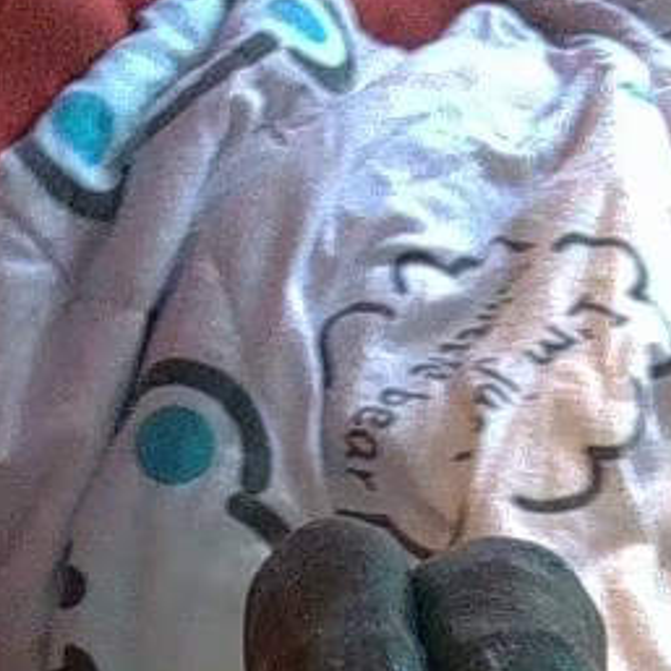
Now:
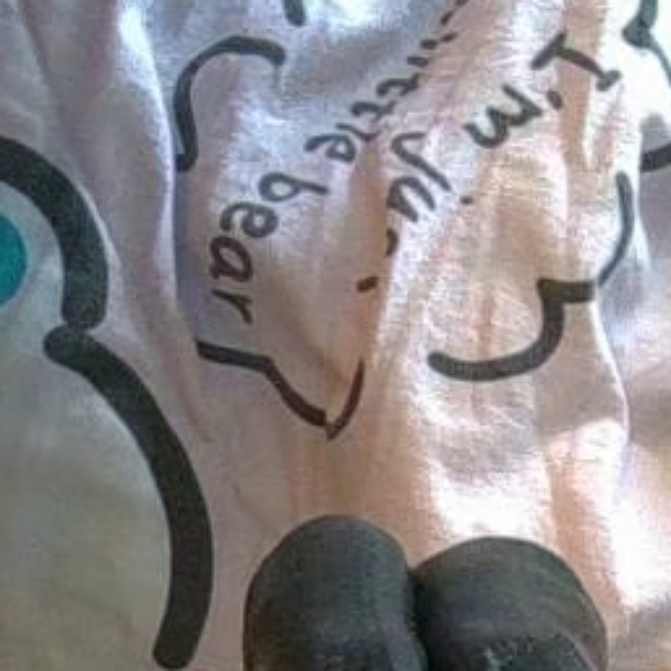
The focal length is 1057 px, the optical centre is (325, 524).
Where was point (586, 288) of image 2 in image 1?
[618, 450]
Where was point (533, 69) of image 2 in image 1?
[569, 316]
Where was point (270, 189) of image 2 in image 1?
[387, 398]
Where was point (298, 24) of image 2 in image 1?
[402, 294]
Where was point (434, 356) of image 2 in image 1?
[515, 497]
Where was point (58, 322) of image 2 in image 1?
[237, 489]
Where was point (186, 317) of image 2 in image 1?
[328, 487]
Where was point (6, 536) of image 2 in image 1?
[179, 660]
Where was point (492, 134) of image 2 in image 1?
[544, 356]
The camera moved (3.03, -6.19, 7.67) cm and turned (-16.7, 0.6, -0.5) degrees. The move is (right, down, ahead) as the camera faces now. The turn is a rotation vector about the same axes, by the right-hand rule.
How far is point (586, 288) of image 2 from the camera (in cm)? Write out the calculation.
In image 1: (618, 450)
Lens distortion: small
Corrected for the turn = (618, 450) rotated by (16.7, -0.6, 0.5) degrees = (627, 128)
Shift in y = 128 − 288 = -160 px
Pixels from centre = 128 − 524 = -396 px
Depth = (focal length × move down − pixels from centre × move ahead) / shift = (1057 × (-6.19) − (-396) × 7.67) / (-160) = (-6542.83 − (-3037.32)) / (-160) = -3505.51 / (-160) = 21.9 cm
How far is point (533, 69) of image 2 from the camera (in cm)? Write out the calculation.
In image 1: (569, 316)
Lens distortion: small
Corrected for the turn = (569, 316) rotated by (16.7, -0.6, 0.5) degrees = (587, -31)
Shift in y = -31 − 69 = -100 px
Pixels from centre = -31 − 524 = -555 px
Depth = (focal length × move down − pixels from centre × move ahead) / shift = (1057 × (-6.19) − (-555) × 7.67) / (-100) = (-6542.83 − (-4256.85)) / (-100) = -2285.98 / (-100) = 22.9 cm
